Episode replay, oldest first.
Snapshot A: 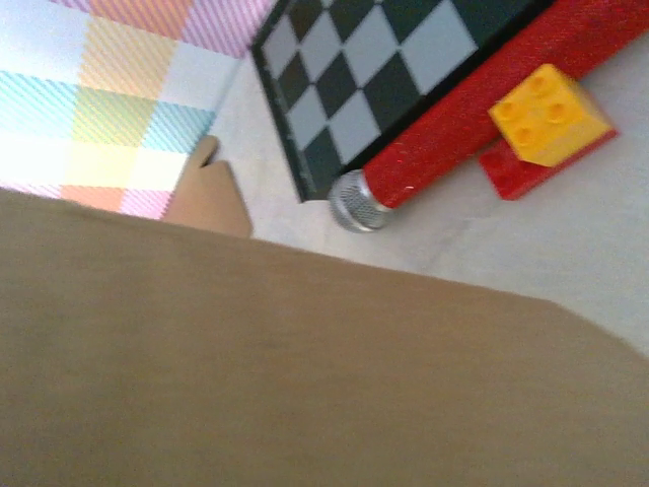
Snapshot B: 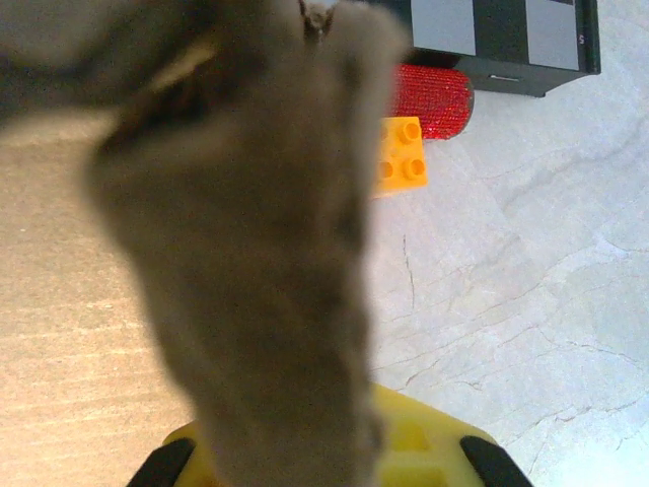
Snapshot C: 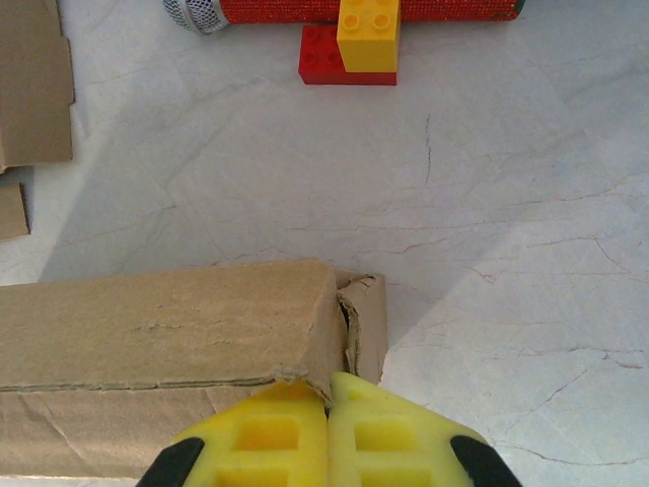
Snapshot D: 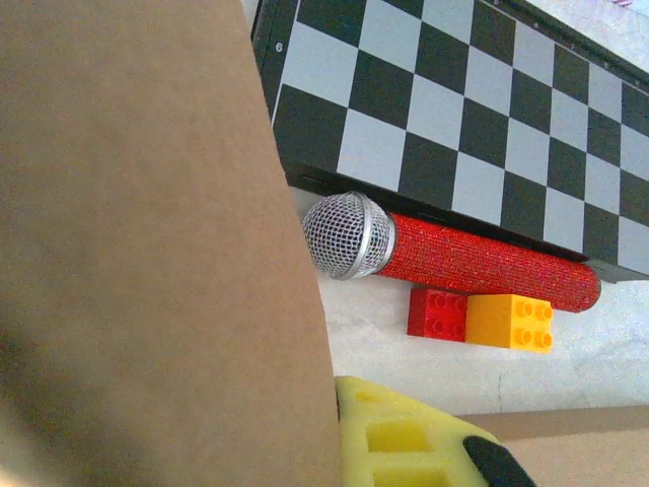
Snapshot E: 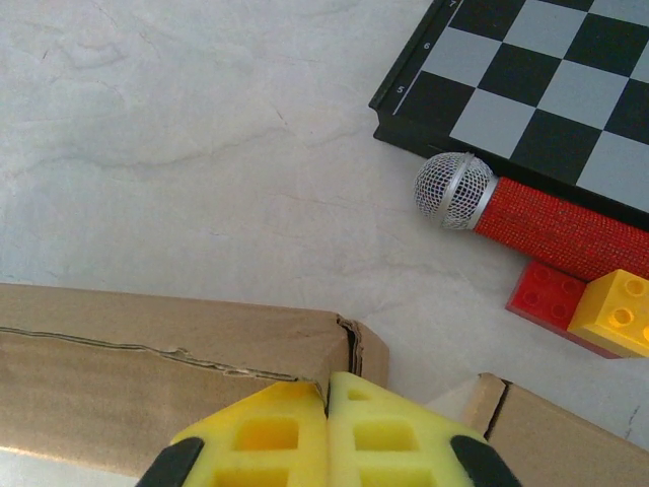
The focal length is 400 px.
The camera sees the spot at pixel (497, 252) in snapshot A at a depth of 10.2 inches.
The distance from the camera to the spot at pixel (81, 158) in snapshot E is 14.6 inches.
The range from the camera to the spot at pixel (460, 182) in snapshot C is 10.0 inches.
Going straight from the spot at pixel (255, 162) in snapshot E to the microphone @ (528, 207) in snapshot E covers 8.1 inches.
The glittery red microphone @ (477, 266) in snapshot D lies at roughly 9.8 inches from the camera.
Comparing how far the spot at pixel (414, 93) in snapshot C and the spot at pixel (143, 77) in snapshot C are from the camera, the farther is the spot at pixel (143, 77) in snapshot C.
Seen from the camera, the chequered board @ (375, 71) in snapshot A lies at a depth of 10.9 inches.
